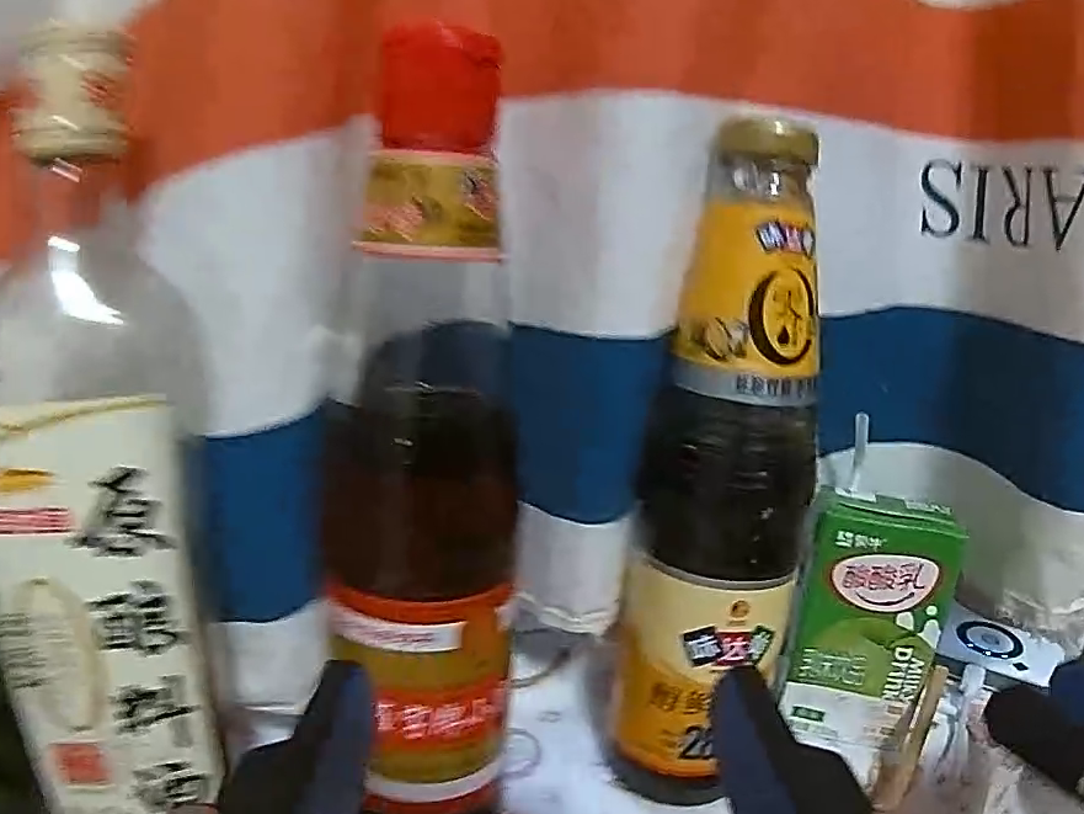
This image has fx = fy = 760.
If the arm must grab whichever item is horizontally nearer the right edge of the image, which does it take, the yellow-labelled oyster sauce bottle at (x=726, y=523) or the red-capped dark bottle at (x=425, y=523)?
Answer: the yellow-labelled oyster sauce bottle
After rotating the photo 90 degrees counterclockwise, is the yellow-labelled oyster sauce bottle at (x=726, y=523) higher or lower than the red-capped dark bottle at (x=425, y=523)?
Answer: higher
